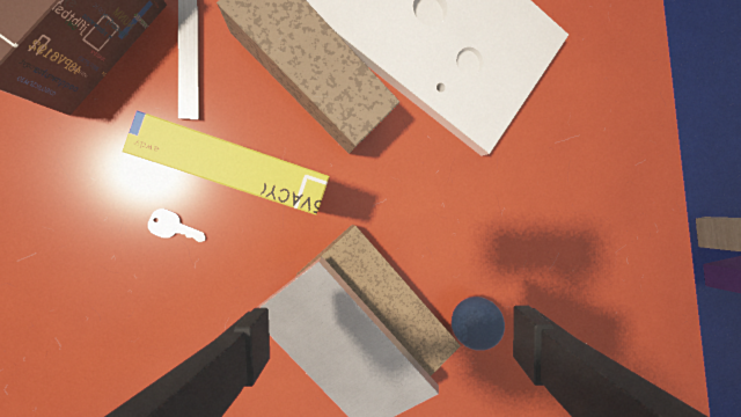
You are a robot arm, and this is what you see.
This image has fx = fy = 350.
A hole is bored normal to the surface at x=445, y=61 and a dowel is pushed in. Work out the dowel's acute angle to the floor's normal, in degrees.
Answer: 0
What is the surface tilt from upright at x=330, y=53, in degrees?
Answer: 90
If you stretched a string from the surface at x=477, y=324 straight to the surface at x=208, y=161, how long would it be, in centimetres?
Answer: 21
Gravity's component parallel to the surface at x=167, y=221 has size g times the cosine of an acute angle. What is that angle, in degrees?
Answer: 90
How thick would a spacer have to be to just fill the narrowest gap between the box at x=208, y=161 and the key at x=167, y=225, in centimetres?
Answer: 3
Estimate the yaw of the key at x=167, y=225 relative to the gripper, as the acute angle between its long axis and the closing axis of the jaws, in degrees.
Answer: 25
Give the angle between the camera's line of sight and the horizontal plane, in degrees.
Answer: 80
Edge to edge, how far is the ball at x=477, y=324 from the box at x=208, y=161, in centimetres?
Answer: 13
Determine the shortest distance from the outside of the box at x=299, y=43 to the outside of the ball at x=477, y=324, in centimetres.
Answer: 14
